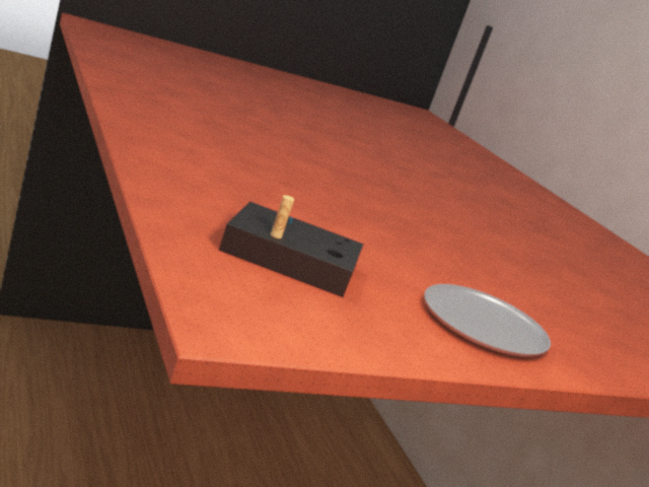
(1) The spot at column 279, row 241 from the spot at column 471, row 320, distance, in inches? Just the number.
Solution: 10.1
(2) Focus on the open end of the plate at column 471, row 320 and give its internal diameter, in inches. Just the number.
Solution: 6.2
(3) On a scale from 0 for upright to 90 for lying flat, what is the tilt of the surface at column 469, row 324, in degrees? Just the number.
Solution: 90
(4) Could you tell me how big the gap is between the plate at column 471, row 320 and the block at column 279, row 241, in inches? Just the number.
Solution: 3.6
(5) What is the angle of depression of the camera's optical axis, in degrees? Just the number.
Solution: 20
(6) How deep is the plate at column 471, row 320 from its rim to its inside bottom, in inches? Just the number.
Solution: 0.4
